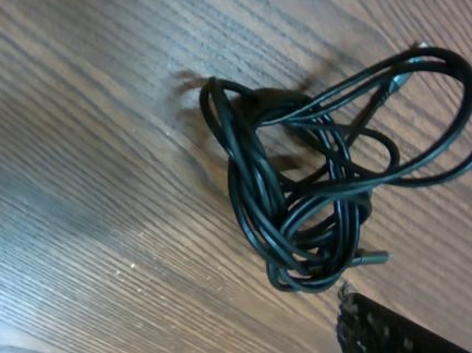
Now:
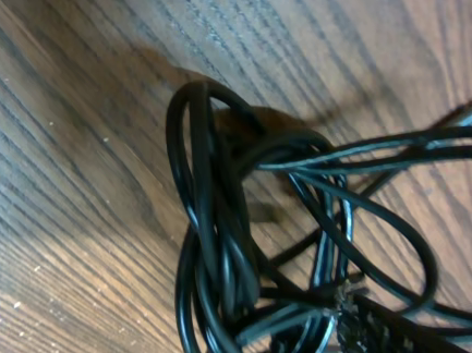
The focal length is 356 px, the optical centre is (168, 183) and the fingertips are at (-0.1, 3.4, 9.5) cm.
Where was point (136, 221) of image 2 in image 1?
[198, 186]
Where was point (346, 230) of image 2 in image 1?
[343, 152]
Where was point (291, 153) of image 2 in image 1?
[284, 110]
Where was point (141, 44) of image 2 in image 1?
[174, 70]
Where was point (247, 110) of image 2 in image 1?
[250, 93]
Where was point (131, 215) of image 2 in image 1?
[194, 182]
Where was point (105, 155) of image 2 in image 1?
[169, 143]
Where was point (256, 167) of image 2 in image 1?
[262, 122]
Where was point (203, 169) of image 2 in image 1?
[227, 126]
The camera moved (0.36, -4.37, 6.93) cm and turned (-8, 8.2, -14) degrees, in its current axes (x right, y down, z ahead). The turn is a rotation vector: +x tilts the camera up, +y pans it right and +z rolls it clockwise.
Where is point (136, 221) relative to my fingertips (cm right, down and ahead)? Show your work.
Same point in image 1: (198, 186)
Lens distortion: small
Without the rotation = (198, 186) rotated by (8, -8.2, 14) degrees = (152, 137)
Parallax in y = 137 - 221 = -84 px
Pixels from centre = 137 - 183 = -46 px
Depth = (focal length * move down - pixels from centre * move ahead) / parallax = (356 * (-4.37) - (-46) * 6.93) / (-84) = (-1555.72 - (-318.78)) / (-84) = -1236.94 / (-84) = 14.7 cm
Right of the camera = (x - centre x) * depth / focal length = (136 - 168) * 14.7 / 356 = -1.3 cm
Down from the camera = (y - centre y) * depth / focal length = (221 - 183) * 14.7 / 356 = 1.6 cm
From the fingertips = (right, down, depth) - fingertips = (-1.3, 1.6, 14.7) - (-0.1, 3.4, 9.5) = (-1.2, -1.8, 5.2) cm
Between the fingers? no
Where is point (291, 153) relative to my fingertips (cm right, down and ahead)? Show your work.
Same point in image 1: (284, 110)
Lens distortion: small
Without the rotation = (284, 110) rotated by (8, -8.2, 14) degrees = (253, 85)
Parallax in y = 85 - 153 = -68 px
Pixels from centre = 85 - 183 = -98 px
Depth = (focal length * move down - pixels from centre * move ahead) / parallax = (356 * (-4.37) - (-98) * 6.93) / (-68) = (-1555.72 - (-679.14)) / (-68) = -876.58 / (-68) = 12.9 cm
Right of the camera = (x - centre x) * depth / focal length = (291 - 168) * 12.9 / 356 = 4.5 cm
Down from the camera = (y - centre y) * depth / focal length = (153 - 183) * 12.9 / 356 = -1.1 cm
From the fingertips = (right, down, depth) - fingertips = (4.5, -1.1, 12.9) - (-0.1, 3.4, 9.5) = (4.6, -4.5, 3.4) cm
Between the fingers? no
